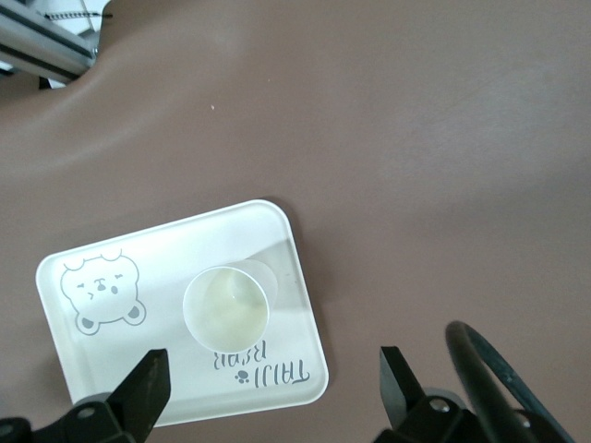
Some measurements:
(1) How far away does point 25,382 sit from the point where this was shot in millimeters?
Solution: About 441 millimetres.
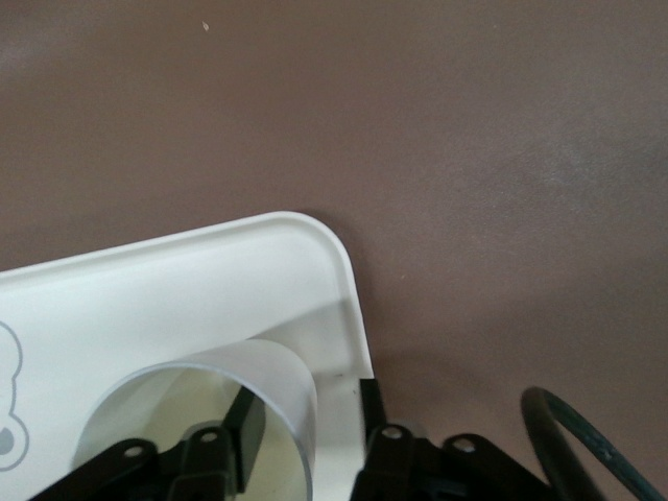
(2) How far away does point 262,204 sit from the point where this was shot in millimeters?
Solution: About 203 millimetres.
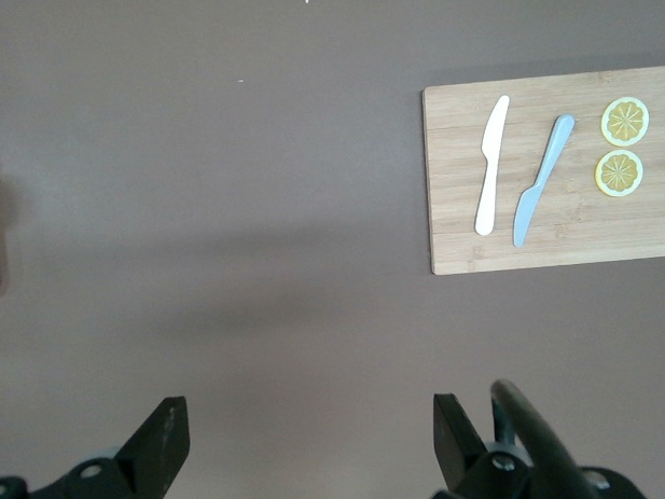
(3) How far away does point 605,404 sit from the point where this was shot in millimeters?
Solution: About 574 millimetres.
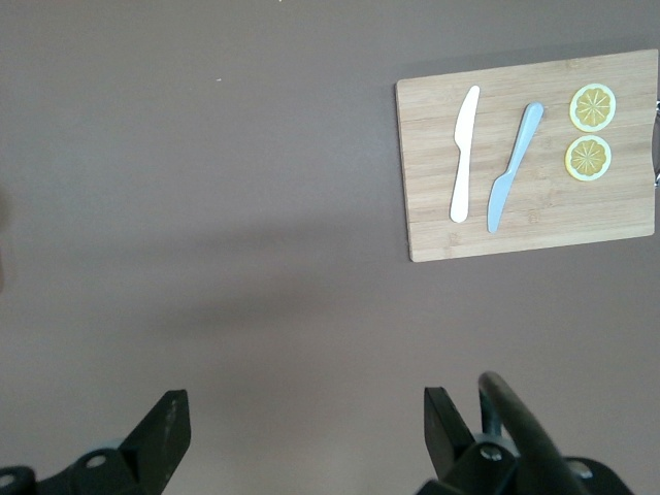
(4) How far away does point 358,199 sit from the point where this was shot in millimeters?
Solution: About 540 millimetres.
